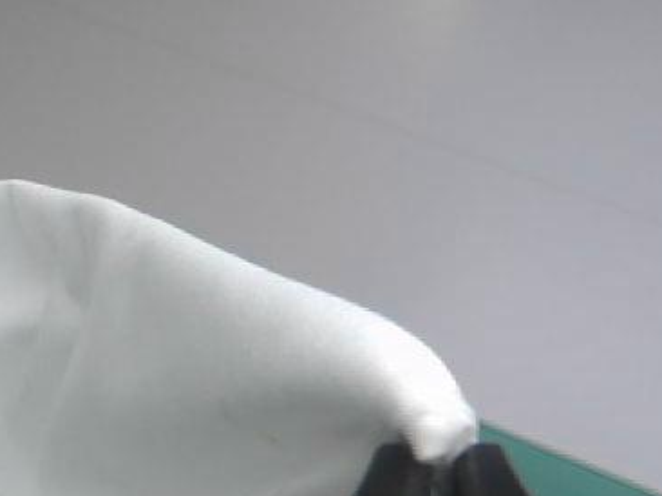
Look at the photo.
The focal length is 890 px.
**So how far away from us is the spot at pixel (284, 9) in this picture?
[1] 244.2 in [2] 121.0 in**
2

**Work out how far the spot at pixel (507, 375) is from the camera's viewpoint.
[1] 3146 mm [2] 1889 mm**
2

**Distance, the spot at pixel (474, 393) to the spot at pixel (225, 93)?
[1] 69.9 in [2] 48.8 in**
2

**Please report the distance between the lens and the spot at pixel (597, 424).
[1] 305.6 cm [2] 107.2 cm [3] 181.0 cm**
3

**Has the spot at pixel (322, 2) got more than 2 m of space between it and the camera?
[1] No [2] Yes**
2

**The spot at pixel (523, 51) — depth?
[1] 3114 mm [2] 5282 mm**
1

